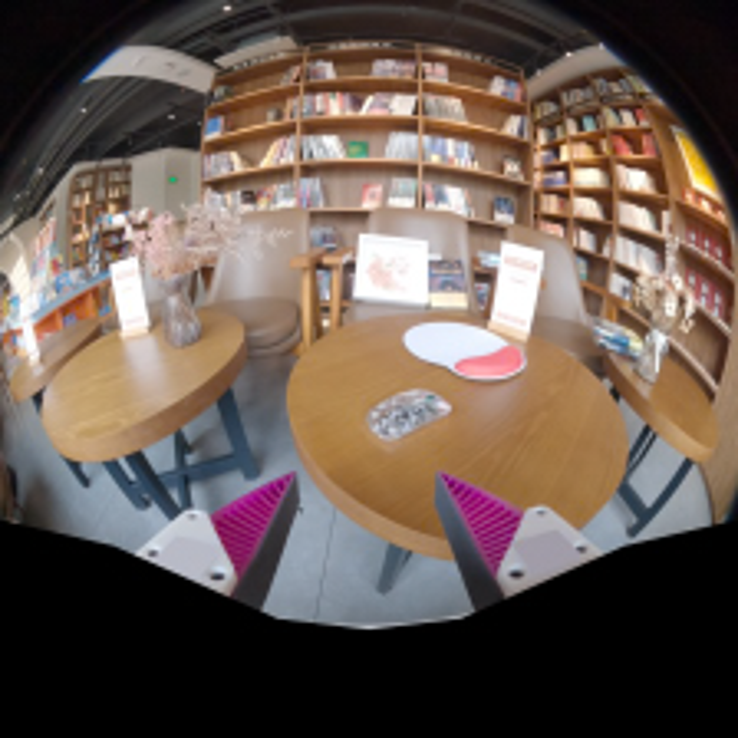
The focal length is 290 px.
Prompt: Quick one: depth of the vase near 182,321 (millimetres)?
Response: 515mm

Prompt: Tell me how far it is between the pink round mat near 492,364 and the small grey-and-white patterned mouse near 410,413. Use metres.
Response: 0.212m

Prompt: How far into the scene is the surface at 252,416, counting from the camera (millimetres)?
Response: 1187mm

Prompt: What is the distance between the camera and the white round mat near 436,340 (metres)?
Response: 0.590m

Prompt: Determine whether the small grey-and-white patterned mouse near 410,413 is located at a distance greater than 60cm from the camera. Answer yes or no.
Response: no

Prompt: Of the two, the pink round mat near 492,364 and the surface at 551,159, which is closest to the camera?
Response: the pink round mat near 492,364

